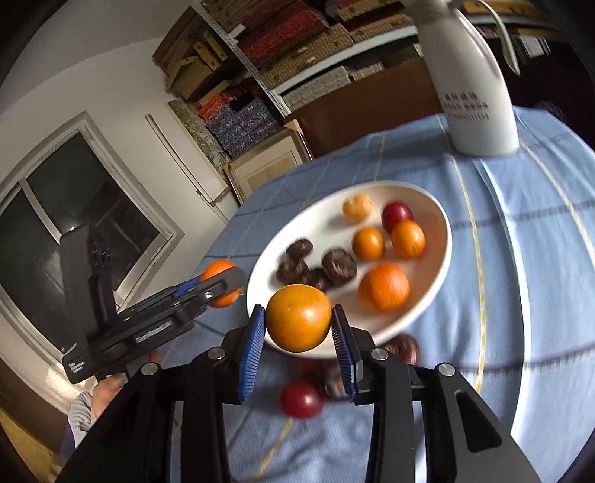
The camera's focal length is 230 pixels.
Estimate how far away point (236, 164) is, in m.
1.419
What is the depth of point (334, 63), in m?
0.828
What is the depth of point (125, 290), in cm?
104.7
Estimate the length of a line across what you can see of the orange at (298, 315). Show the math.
True size ~ 3.6 cm
Edges: (298, 284), (298, 352)
Size in the image = 352 - 284 = 68 px
